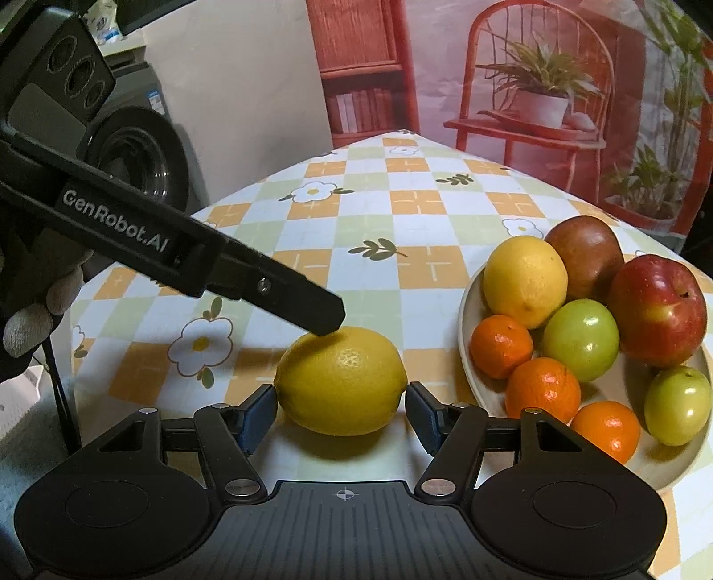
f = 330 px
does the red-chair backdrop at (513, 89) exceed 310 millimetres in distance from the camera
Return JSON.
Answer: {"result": true}
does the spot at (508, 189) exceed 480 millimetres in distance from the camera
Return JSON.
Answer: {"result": false}
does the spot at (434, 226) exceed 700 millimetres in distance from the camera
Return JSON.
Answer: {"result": false}
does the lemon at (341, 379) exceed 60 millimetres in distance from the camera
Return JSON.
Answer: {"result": true}
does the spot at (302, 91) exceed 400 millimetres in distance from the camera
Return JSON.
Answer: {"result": true}
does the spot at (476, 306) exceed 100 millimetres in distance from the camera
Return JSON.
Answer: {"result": true}
